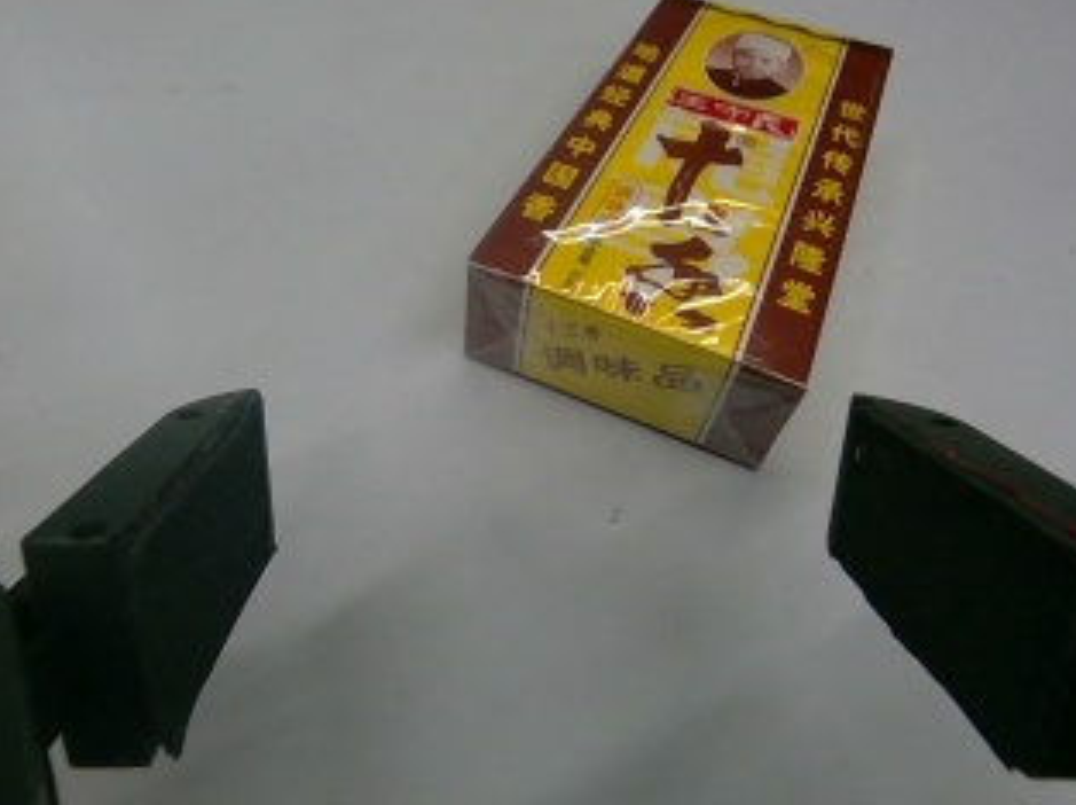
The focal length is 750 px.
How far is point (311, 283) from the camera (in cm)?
15.7
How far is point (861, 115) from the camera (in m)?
0.161
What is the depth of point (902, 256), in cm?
17.0
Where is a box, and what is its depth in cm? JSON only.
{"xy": [651, 263], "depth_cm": 12.9}
